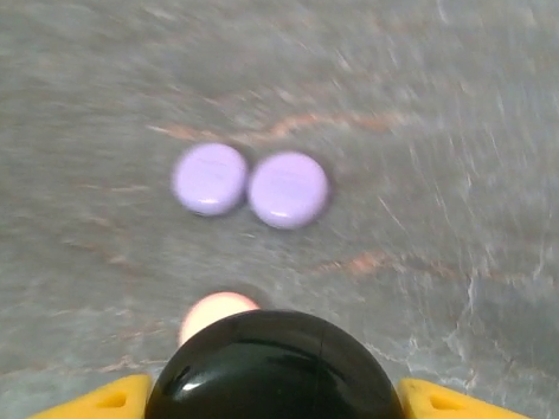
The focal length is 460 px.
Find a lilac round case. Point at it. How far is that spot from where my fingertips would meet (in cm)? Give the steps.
Where the fingertips would meet: pixel (283, 403), depth ~ 9.3 cm
Lilac round case: pixel (210, 179), depth ~ 29.2 cm
Ahead = object depth - fingertip depth = 29.2 - 9.3 = 19.9 cm
Right of the fingertips ~ -4.6 cm
Down from the fingertips ~ -6.7 cm
Total distance = sqrt(ahead**2 + right**2 + down**2) = sqrt(19.9**2 + (-4.6)**2 + (-6.7)**2) = 21.5 cm
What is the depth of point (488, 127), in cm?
29.2
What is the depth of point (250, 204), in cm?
28.7
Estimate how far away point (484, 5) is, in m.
0.332
